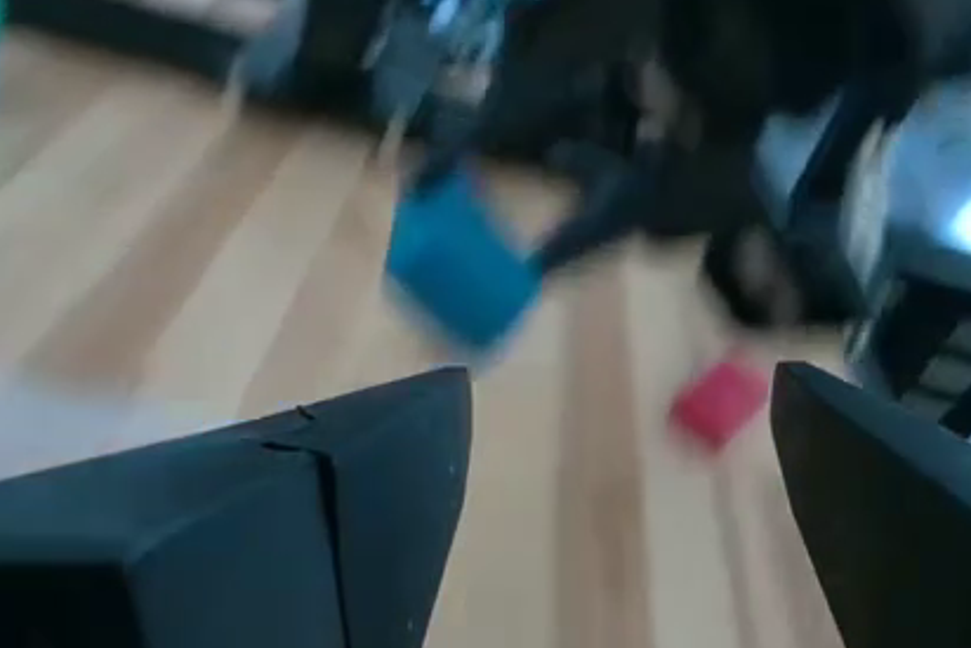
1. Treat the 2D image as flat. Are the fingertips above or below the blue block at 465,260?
below
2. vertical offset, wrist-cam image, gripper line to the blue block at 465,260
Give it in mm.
up: 2
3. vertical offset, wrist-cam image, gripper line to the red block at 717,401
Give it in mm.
down: 141
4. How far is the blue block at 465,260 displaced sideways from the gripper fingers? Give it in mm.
left: 28
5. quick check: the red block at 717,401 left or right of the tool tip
right
